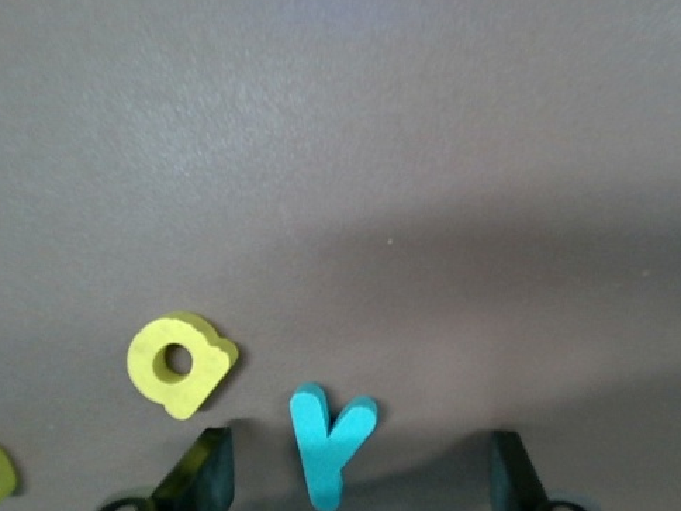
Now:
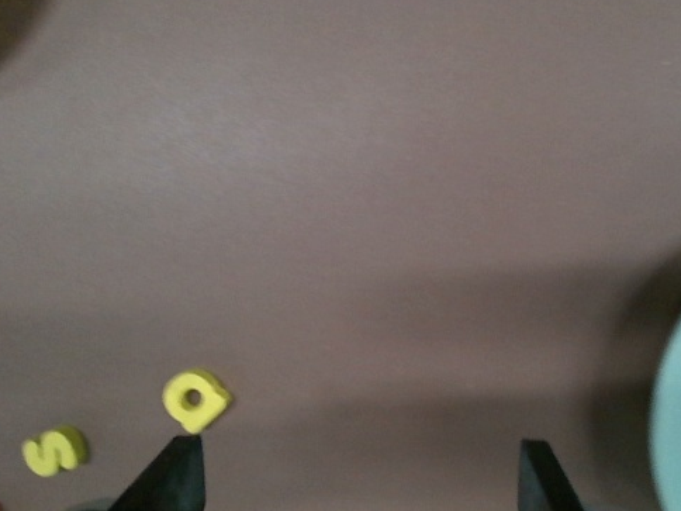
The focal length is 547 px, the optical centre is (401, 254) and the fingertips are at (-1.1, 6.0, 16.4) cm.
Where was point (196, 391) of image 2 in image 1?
[180, 347]
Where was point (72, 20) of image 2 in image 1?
out of view
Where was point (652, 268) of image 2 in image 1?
out of view
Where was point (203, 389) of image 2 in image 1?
[191, 342]
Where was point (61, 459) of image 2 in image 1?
out of view
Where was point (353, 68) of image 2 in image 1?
out of view
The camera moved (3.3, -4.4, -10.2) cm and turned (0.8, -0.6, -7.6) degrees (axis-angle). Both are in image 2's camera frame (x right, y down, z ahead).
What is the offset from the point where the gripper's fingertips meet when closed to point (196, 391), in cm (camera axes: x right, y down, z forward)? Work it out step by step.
Same point in image 1: (180, 347)
Lens distortion: small
Corrected for the turn = (180, 347) rotated by (-0.8, 0.6, 7.6) degrees = (175, 325)
Parallax in y = 325 - 391 = -66 px
Pixels from centre = 325 - 254 = 71 px
Depth = (focal length × move down - pixels from centre × move ahead) / parallax = (547 × (-4.4) - 71 × (-10.2)) / (-66) = (-2406.8 - (-724.2)) / (-66) = -1682.6 / (-66) = 25.5 cm
Right of the camera = (x - centre x) × depth / focal length = (196 - 401) × 25.5 / 547 = -9.6 cm
Down from the camera = (y - centre y) × depth / focal length = (391 - 254) × 25.5 / 547 = 6.4 cm
From the fingertips = (right, down, depth) - fingertips = (-9.6, 6.4, 25.5) - (-1.1, 6.0, 16.4) = (-8.5, 0.4, 9.1) cm
Is that point where the fingertips would close? no
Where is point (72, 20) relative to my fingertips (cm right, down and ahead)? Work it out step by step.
Same point in image 1: out of view, so can't triangulate
Depth ≈ 24.2 cm
Right of the camera ≈ -14.8 cm
Down from the camera ≈ -10.5 cm
From the fingertips = (right, down, depth) - fingertips = (-14.8, -10.5, 24.2) - (-1.1, 6.0, 16.4) = (-13.7, -16.5, 7.8) cm
Is that point where the fingertips would close? no
